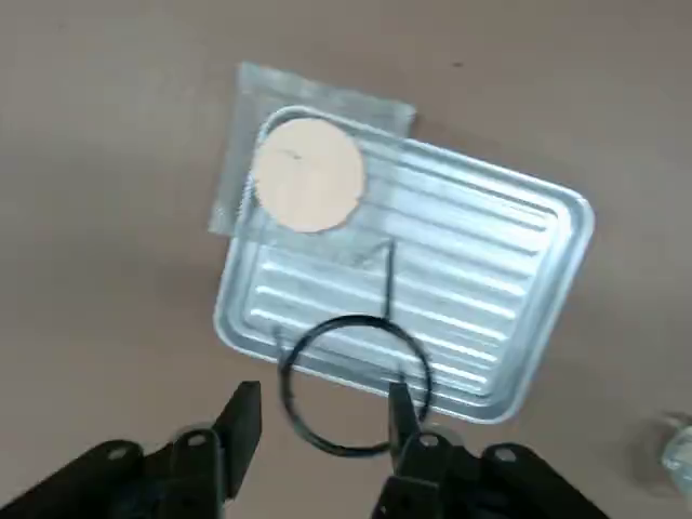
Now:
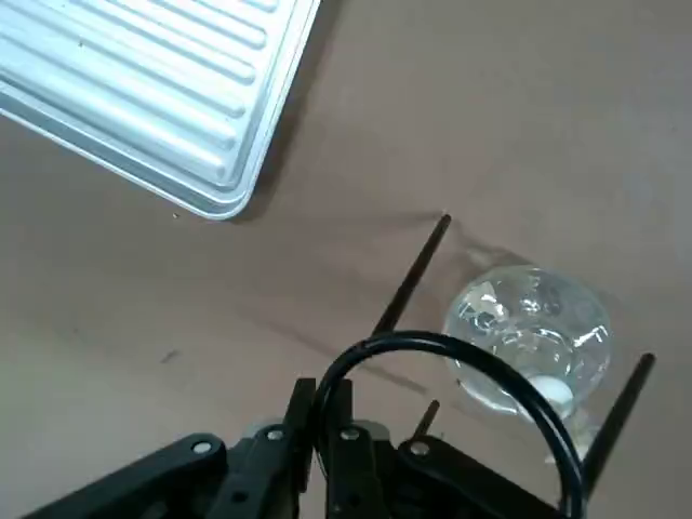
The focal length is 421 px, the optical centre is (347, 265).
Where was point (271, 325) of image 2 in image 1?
hidden
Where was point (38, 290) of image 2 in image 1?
[291, 496]
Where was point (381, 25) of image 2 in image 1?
[601, 286]
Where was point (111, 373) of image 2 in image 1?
out of view
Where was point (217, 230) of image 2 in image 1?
[473, 428]
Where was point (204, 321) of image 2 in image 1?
hidden
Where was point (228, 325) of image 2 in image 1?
hidden
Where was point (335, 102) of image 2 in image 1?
[569, 334]
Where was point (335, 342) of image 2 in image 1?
hidden
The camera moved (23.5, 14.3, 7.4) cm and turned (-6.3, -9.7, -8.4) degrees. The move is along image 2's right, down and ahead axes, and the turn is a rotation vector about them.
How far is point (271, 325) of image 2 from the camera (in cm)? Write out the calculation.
Match in image 1: hidden, so can't triangulate
Depth ≈ 28.8 cm
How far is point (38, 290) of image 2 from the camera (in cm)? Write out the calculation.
Match in image 1: (291, 496)
Lens distortion: small
Corrected for the turn = (291, 496) rotated by (6.3, 9.7, 8.4) degrees = (336, 432)
Parallax in x = 336 - 38 = 298 px
Pixels from centre = 336 - 347 = -11 px
Depth = (focal length × move right - pixels from centre × move ahead) / parallax = (421 × 23.5 - (-11) × 7.4) / 298 = (9893.5 - (-81.4)) / 298 = 9974.9 / 298 = 33.5 cm
